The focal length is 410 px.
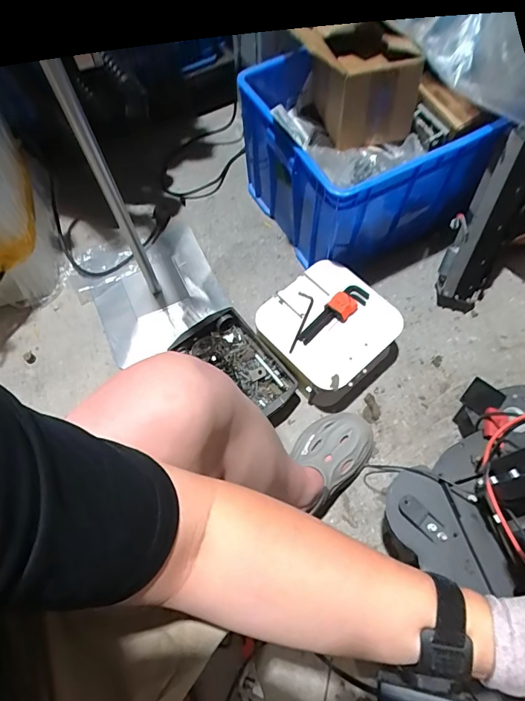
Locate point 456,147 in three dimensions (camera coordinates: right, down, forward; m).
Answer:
(0.372, -0.388, 0.795)

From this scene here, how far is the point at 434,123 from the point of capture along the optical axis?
870 mm

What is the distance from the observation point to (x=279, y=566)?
30.2 centimetres

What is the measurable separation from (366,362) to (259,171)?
1.951 ft

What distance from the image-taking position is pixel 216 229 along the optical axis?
1.097m

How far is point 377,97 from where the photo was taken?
809 mm

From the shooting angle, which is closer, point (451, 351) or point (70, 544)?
point (70, 544)

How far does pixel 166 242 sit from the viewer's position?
1.072 metres

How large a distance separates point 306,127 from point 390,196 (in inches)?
11.77

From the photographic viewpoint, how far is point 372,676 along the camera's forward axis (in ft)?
2.276

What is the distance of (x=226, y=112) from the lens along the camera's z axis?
1238 mm

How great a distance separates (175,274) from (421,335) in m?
0.608

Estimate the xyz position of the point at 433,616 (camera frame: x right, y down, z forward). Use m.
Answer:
(0.124, 0.193, 0.301)

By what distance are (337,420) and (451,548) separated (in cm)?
28.6

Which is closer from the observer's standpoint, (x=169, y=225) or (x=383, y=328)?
(x=383, y=328)

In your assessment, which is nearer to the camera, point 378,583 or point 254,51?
point 378,583

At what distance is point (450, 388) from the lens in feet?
2.943

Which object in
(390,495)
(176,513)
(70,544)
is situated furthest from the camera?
(390,495)

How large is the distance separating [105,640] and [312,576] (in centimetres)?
17.9

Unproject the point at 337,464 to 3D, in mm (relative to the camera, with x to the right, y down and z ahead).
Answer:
(136, 207, 753)

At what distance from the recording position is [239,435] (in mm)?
435

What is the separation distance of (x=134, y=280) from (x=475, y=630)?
91.4 cm

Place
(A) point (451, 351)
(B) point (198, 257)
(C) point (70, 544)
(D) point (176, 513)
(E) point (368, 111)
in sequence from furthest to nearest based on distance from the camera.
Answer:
(B) point (198, 257)
(A) point (451, 351)
(E) point (368, 111)
(D) point (176, 513)
(C) point (70, 544)
